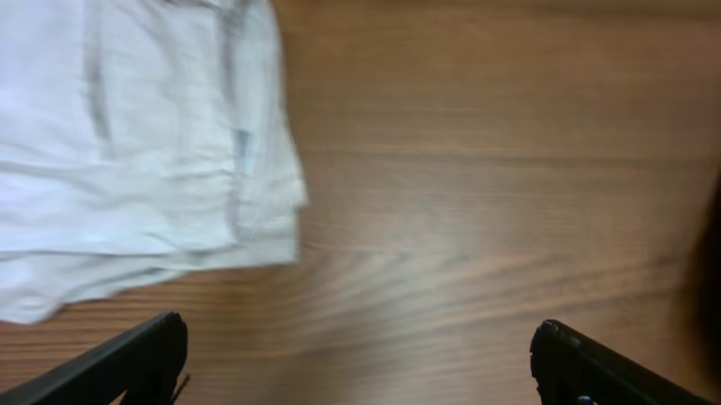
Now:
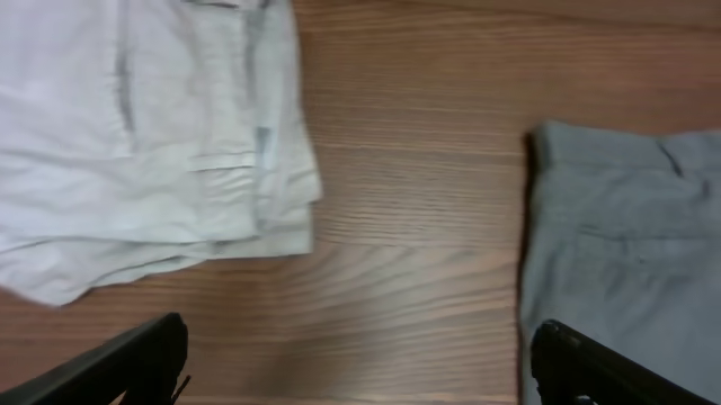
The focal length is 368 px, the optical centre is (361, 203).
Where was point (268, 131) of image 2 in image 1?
[249, 134]
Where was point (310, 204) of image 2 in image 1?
[295, 210]
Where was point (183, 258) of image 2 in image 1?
[160, 270]
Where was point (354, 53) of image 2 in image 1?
[340, 52]
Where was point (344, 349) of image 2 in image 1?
[333, 363]
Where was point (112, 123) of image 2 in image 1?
[84, 129]
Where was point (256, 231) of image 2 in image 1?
[233, 239]
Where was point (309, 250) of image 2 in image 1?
[294, 259]
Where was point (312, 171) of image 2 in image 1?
[296, 175]
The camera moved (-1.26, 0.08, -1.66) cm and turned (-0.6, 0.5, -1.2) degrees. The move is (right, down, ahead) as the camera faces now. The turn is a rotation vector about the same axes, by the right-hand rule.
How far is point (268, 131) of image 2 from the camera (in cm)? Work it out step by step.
Match in image 1: (249, 134)
Lens distortion: small
Without the rotation = (249, 134) rotated by (0.6, -0.5, 1.2) degrees = (247, 127)
Parallax in x = 247 - 268 = -21 px
Pixels from centre = 247 - 361 = -114 px
Depth = (focal length * move right - pixels from centre * move ahead) / parallax = (368 * (-1.26) - (-114) * (-1.66)) / (-21) = (-463.68 - 189.24) / (-21) = -652.92 / (-21) = 31.1 cm
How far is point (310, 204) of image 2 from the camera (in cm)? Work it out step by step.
Match in image 1: (295, 210)
Lens distortion: small
Without the rotation = (295, 210) rotated by (0.6, -0.5, 1.2) degrees = (292, 205)
Parallax in x = 292 - 310 = -18 px
Pixels from centre = 292 - 361 = -69 px
Depth = (focal length * move right - pixels from centre * move ahead) / parallax = (368 * (-1.26) - (-69) * (-1.66)) / (-18) = (-463.68 - 114.54) / (-18) = -578.22 / (-18) = 32.1 cm
